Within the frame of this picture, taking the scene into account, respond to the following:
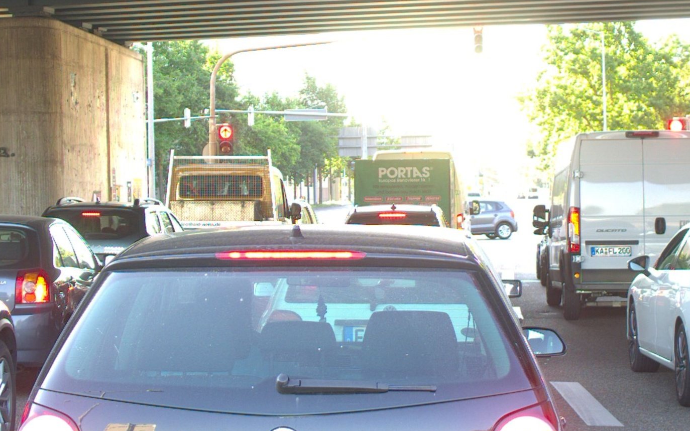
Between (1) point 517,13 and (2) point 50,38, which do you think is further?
(1) point 517,13

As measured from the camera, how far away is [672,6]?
3323 centimetres

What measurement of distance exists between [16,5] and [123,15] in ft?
7.72

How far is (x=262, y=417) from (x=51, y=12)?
27277 millimetres

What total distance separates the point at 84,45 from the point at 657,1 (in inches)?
421

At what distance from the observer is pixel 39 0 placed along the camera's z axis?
3111 centimetres

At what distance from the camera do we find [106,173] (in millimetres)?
32955

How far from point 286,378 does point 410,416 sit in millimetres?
331

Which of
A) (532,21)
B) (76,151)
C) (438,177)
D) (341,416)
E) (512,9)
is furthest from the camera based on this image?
(532,21)

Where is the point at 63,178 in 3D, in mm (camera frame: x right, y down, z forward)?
(-4970, -647, 30346)

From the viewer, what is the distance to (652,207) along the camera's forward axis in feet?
74.0

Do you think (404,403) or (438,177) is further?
(438,177)

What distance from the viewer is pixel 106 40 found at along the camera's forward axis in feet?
109

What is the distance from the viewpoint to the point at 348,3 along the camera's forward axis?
3163 centimetres

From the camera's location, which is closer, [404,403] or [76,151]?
[404,403]

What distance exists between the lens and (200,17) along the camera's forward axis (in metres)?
33.3

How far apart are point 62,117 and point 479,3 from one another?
8.00 meters

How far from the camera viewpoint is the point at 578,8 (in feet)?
111

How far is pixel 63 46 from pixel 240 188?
13.6 feet

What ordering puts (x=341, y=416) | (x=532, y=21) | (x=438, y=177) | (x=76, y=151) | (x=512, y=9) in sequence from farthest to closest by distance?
1. (x=532, y=21)
2. (x=512, y=9)
3. (x=76, y=151)
4. (x=438, y=177)
5. (x=341, y=416)

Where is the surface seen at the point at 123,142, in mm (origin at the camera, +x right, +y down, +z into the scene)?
(-4448, -1457, 34640)

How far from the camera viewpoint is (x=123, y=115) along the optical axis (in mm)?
34623

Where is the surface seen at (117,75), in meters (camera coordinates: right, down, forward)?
(-4.50, -2.76, 34.09)
